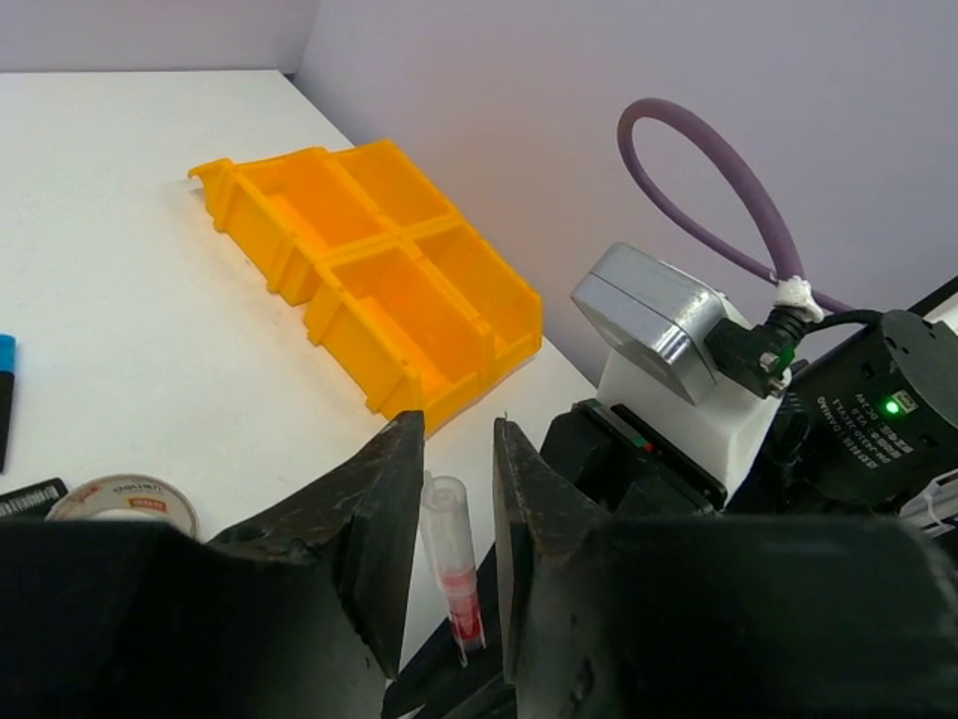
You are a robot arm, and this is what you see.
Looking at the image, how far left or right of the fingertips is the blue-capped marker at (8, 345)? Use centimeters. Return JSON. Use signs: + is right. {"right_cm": -32.9}
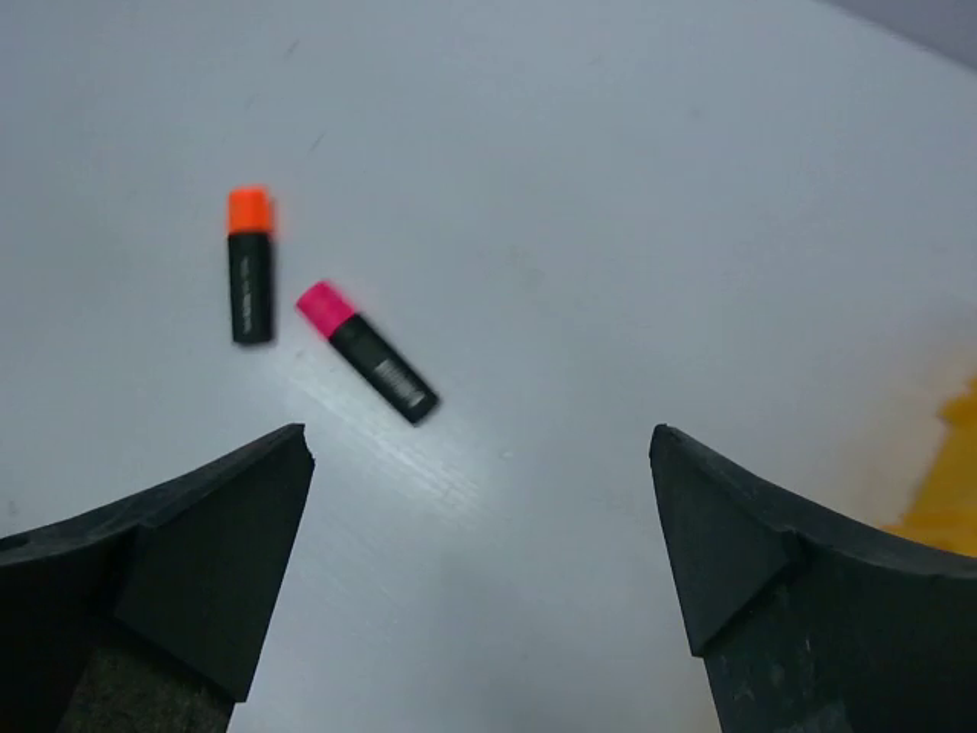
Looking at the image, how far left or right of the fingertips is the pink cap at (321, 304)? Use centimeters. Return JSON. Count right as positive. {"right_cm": -10.4}
